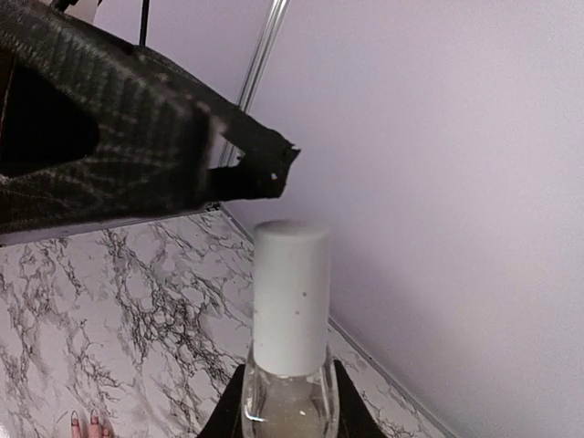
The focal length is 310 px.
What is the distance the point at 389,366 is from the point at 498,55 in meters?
0.674

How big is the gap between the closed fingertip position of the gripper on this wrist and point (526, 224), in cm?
52.3

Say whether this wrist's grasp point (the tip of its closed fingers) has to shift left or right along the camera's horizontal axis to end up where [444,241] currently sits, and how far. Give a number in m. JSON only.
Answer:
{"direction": "right", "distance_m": 0.298}

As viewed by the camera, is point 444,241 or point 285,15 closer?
point 444,241

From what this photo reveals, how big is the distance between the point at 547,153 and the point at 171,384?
0.728 meters

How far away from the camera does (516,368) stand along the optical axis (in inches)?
17.11

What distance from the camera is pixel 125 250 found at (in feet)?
2.175

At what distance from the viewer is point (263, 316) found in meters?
0.060

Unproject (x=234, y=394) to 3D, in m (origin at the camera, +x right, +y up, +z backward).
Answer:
(-0.012, -0.043, -0.067)

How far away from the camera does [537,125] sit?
384mm

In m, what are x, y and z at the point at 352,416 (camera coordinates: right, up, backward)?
(0.016, -0.045, -0.060)

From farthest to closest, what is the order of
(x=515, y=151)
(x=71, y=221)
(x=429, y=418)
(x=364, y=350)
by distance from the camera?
1. (x=364, y=350)
2. (x=429, y=418)
3. (x=515, y=151)
4. (x=71, y=221)

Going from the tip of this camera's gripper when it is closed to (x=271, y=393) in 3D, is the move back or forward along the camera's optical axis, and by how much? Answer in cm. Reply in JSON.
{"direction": "back", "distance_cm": 3.0}

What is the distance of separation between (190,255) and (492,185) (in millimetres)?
662

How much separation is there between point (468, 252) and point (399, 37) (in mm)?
434

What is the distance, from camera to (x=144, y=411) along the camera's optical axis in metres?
0.392

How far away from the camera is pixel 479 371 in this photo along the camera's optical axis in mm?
489

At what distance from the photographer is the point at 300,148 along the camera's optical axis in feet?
2.441

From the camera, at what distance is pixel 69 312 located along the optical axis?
47.5cm

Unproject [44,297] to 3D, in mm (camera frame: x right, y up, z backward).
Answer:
(-461, -156, -471)

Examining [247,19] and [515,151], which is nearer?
[515,151]

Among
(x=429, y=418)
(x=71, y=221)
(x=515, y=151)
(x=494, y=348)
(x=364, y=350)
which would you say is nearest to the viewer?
(x=71, y=221)

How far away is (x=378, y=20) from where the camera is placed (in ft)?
1.809

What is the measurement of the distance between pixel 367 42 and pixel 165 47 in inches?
17.38

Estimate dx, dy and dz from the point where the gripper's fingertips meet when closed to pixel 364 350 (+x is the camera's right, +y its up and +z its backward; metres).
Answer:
(0.189, -0.265, -0.585)

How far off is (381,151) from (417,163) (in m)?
0.080

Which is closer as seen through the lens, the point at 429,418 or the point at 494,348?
the point at 494,348
